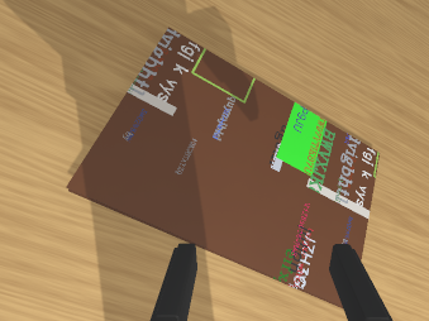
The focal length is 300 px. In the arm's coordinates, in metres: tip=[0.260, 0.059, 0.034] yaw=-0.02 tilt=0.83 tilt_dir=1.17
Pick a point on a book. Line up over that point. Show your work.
Book: at (232, 168)
Spot straight below the gripper: (214, 264)
Error right in the image ≈ 0.010 m
Error up in the image ≈ 0.072 m
Image right, in the arm's axes = (cos(yaw), sin(yaw)) = (cos(-0.02), sin(-0.02)) = (1.000, -0.020)
Image up, in the arm's axes = (-sin(yaw), cos(yaw)) = (0.020, 1.000)
Move = error right × image right + error up × image up = 0.010 × (1.000, -0.020) + 0.072 × (0.020, 1.000) = (0.011, 0.072) m
Target = tip + move = (0.260, 0.059) + (0.011, 0.072) = (0.271, 0.131) m
Distance to move = √(0.011² + 0.072²) = 0.073 m
Lined up before the move (within 0.02 m)? 0.073 ≥ 0.02, so no
